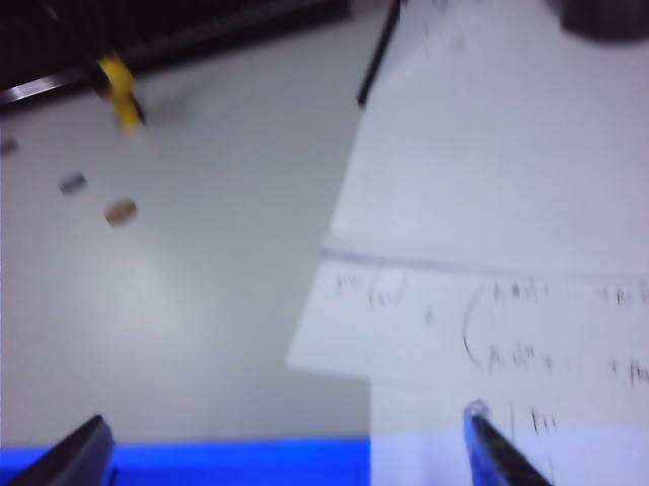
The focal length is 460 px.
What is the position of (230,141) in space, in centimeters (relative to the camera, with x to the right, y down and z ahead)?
(-7.1, -7.2, 33.0)

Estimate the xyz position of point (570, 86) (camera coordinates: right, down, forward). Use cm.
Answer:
(15.0, -9.7, 28.9)

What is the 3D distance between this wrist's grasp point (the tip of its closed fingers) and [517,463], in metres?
0.044

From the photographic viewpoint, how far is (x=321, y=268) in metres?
0.236

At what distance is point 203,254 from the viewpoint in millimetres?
261

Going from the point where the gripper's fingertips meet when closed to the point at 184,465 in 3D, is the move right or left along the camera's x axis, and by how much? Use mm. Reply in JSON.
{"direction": "left", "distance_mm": 49}

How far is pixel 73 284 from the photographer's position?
268mm

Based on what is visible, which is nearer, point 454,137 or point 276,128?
point 454,137

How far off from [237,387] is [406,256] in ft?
0.330

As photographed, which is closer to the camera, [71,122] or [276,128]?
[276,128]

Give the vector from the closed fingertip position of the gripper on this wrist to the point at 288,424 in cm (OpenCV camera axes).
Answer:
(-0.8, 3.7, 9.1)

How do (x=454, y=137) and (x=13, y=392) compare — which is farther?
(x=454, y=137)

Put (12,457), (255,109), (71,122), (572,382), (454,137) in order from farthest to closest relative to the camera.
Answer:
(71,122)
(255,109)
(454,137)
(12,457)
(572,382)

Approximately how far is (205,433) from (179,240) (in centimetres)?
12.0

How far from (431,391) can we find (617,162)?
159mm

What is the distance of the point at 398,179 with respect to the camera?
0.877 feet

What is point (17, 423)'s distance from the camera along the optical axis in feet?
0.701

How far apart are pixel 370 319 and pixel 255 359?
5.6cm

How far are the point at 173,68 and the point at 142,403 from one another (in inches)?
13.01

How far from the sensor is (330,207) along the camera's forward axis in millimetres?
264

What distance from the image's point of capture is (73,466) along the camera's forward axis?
78 mm

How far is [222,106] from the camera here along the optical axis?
1.197 feet

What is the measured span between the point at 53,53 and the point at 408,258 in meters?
0.390

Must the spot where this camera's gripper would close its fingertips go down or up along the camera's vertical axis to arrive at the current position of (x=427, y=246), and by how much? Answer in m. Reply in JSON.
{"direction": "up", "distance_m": 0.035}

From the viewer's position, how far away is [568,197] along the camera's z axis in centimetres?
23.3

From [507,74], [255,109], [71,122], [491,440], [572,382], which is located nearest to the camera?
[491,440]

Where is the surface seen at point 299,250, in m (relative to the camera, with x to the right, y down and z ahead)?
(-0.017, 0.005, 0.248)
